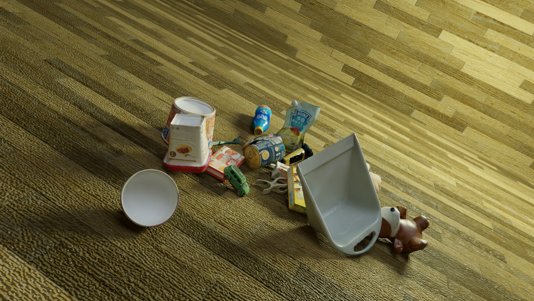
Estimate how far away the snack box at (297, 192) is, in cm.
107.6
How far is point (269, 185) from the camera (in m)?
1.06
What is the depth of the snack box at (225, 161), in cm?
108.6
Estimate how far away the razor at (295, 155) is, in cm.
129.9
